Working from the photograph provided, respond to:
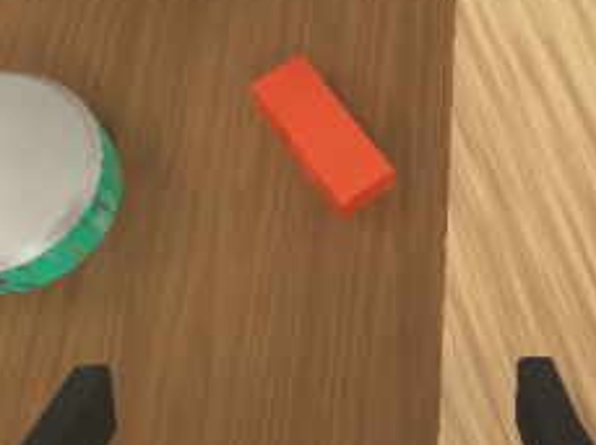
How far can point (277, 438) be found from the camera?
0.998ft

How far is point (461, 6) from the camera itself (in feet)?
1.180

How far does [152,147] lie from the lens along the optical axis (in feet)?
1.137

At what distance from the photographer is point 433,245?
32.3 centimetres

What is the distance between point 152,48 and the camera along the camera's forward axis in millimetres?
362

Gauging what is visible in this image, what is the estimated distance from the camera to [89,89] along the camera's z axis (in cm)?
35.8

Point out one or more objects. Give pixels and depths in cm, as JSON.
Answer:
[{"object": "block", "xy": [324, 136], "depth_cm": 32.1}]

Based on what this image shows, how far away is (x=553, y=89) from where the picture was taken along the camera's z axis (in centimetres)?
34.3

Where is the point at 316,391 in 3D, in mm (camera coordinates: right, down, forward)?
(8, 65, 308)

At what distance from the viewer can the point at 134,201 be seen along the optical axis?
339mm
